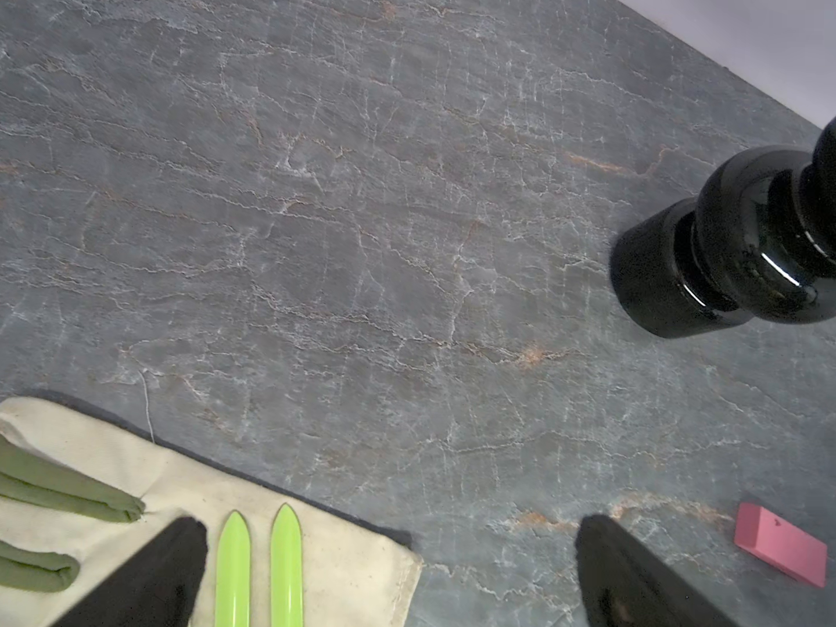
- Please say whether the pink block lies to the right of the robot's hand. Reply YES or NO.
- YES
- How much reach is still needed along the approach axis to get level with the pink block?
- 11 centimeters
